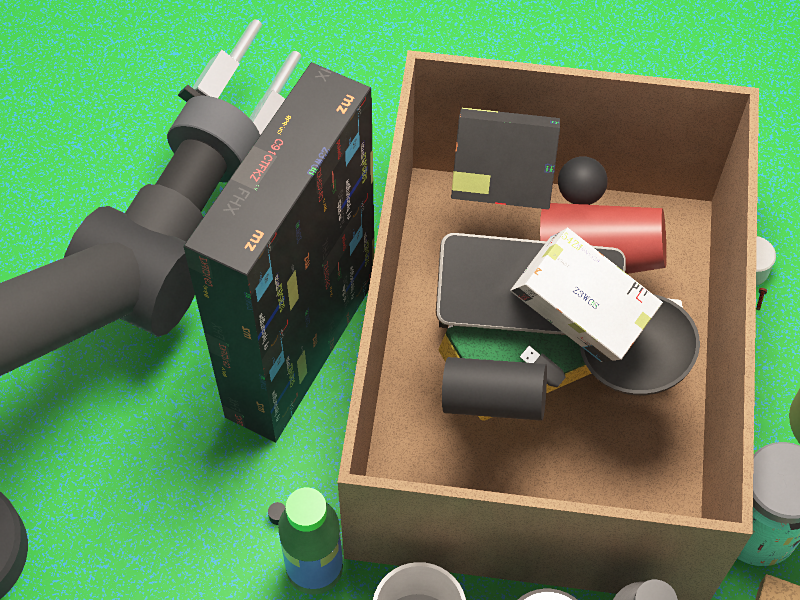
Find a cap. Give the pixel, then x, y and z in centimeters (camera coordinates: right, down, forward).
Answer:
(275, 512), at (-10.4, 17.7, 121.2)

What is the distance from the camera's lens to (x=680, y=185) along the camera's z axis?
53.50 inches

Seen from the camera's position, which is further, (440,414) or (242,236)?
(440,414)

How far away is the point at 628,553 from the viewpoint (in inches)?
43.60

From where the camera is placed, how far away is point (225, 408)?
1.246m

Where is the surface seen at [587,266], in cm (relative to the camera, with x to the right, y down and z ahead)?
(14.3, -2.6, 111.0)

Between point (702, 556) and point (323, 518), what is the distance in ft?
0.938

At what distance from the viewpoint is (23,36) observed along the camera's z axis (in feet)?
4.822

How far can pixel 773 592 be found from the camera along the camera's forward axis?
3.834 feet

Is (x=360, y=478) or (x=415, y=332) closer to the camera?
(x=360, y=478)

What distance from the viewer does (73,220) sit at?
136.4 centimetres

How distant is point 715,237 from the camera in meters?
1.326

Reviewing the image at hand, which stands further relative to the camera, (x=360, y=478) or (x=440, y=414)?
(x=440, y=414)

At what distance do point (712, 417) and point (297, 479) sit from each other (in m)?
0.355

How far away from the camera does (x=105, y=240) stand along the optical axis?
1196 mm

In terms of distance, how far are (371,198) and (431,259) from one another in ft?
0.501

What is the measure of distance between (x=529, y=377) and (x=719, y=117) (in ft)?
1.062

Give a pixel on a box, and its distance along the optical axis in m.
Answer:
(288, 250), 1.062 m

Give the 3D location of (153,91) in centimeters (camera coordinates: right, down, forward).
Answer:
(-24.4, -20.6, 143.7)
